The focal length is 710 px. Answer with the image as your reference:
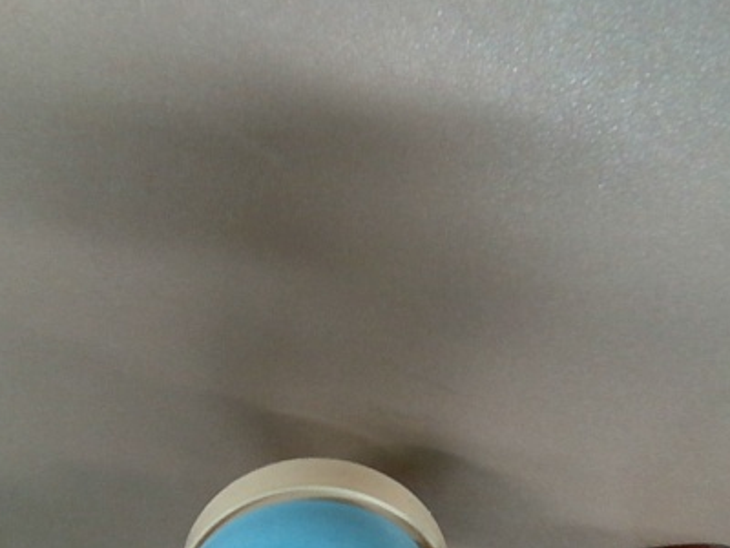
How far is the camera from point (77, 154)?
0.162 metres

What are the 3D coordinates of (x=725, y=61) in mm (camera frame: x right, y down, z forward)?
(73, -43, 147)

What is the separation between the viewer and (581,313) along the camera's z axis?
161 mm

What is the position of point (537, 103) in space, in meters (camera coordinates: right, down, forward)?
(0.036, -0.035, 0.152)

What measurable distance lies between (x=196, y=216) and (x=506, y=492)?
0.329ft

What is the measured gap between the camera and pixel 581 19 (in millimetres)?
148

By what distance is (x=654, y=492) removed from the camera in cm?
16.9

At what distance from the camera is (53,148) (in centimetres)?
16.2

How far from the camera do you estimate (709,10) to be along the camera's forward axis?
0.478 feet

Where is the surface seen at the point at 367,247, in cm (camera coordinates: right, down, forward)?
(0.1, -0.6, 16.1)

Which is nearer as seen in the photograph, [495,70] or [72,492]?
[495,70]

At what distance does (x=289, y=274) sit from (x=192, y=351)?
0.102 ft

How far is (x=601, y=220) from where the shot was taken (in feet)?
0.512

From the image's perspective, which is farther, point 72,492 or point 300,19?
point 72,492

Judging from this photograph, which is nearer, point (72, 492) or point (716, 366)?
point (716, 366)

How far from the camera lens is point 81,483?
0.181 metres

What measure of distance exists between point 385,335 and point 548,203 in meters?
0.047

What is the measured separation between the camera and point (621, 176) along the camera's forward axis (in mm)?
154

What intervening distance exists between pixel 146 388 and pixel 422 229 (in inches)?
3.09

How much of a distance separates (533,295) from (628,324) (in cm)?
2.3

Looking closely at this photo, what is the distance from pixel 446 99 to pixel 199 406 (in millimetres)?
93
